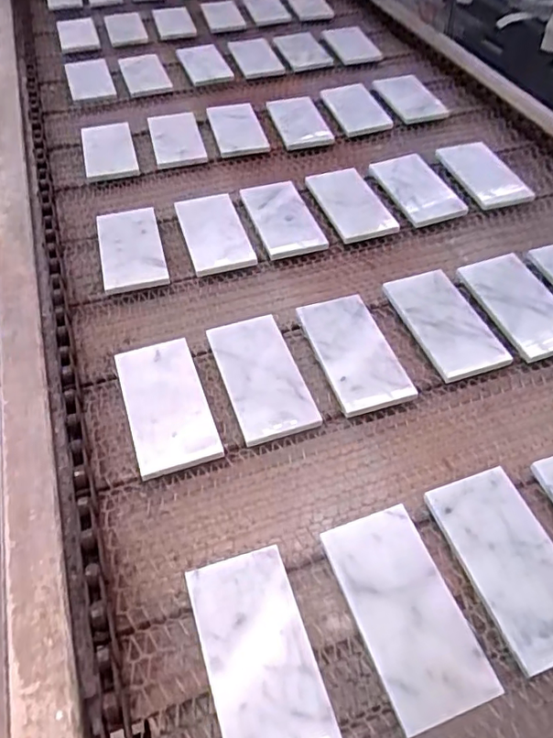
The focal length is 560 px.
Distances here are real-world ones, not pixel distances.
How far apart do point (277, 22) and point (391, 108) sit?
20.29 inches

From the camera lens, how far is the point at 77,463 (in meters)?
0.537

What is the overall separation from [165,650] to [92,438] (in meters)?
0.212

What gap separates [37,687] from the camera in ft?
1.357

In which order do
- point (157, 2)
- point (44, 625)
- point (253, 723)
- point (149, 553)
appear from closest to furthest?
point (253, 723)
point (44, 625)
point (149, 553)
point (157, 2)

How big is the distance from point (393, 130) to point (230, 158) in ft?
0.988

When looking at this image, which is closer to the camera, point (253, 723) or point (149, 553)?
point (253, 723)

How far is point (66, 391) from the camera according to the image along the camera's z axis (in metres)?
0.588

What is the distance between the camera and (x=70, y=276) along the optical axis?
0.722 m

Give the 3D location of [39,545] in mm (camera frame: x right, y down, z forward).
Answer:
(-202, 151, 482)

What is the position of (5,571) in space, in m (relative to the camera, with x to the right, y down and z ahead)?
(-0.222, 0.166, 0.462)

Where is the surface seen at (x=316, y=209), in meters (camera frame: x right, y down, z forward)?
(0.059, -0.236, 0.834)

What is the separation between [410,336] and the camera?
67.0cm

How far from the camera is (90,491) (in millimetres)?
514

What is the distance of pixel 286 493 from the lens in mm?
528

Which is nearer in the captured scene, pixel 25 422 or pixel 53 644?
pixel 53 644

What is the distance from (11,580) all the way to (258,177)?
67.8 centimetres

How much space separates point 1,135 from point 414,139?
0.698 metres

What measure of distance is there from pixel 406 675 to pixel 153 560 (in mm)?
223

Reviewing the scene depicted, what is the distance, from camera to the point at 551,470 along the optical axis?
52.3 centimetres

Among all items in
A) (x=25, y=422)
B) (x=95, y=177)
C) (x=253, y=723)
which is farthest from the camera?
(x=95, y=177)

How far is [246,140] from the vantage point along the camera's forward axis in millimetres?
949

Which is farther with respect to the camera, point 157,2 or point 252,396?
point 157,2
